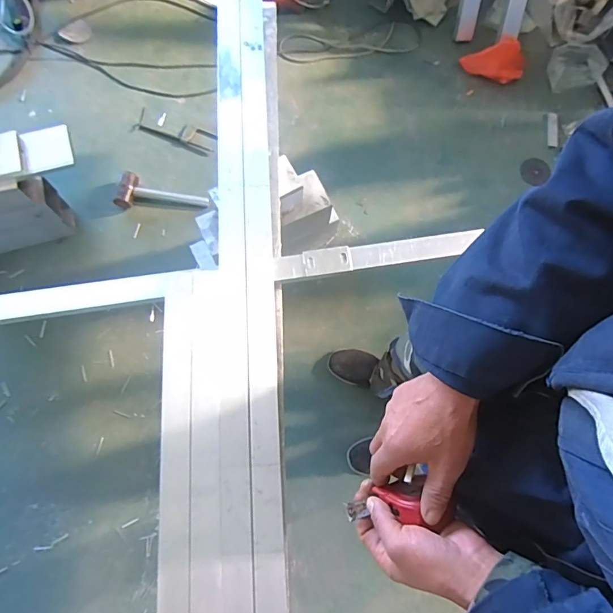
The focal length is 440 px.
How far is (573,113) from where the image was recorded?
1.476m

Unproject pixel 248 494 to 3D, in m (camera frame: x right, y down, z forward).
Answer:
(-0.094, 0.304, 0.715)

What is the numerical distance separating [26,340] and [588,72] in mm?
1939

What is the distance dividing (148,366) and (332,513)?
63.2 cm

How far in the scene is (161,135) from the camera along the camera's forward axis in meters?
1.415

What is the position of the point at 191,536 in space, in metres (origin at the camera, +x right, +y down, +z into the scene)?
(-0.183, 0.367, 0.705)

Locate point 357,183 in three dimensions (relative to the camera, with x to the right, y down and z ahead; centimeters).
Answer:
(16.1, -39.1, 140.3)

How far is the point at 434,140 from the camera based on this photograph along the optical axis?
4.767 feet

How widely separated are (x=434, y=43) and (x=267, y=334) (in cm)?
131.1

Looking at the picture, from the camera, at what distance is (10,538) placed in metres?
1.094

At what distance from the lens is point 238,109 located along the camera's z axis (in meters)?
0.922

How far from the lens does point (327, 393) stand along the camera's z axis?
122.0 centimetres

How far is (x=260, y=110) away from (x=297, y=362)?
649mm

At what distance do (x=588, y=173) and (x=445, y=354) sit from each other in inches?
6.72

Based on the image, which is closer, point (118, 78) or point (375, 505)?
point (375, 505)

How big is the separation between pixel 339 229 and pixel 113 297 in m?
0.739

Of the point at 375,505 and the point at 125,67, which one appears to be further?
the point at 125,67

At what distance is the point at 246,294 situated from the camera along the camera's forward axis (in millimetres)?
829

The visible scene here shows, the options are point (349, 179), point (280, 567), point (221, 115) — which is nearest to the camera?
point (280, 567)

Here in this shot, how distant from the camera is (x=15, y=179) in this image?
104.6 centimetres

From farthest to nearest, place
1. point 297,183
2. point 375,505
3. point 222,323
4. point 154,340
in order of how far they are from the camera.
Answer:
point 154,340 > point 297,183 > point 222,323 > point 375,505

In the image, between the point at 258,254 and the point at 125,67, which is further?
the point at 125,67

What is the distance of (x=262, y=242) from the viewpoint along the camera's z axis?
2.847ft
